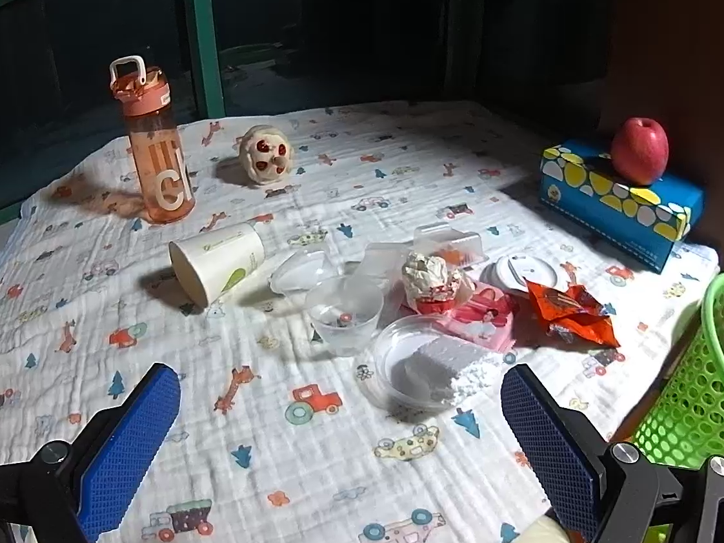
**From the viewpoint of someone looking back toward the camera, is the white paper cup left of the white foam chunk?
(A) no (B) yes**
A

**If columns are counted from the image's left edge, is the white paper cup's column number minus the white foam chunk's positive or negative?
(A) positive (B) negative**
B

**If the picture were mirrored top-to-bottom, would the white paper cup then sit nearer the top edge than the white foam chunk?
(A) no (B) yes**
A

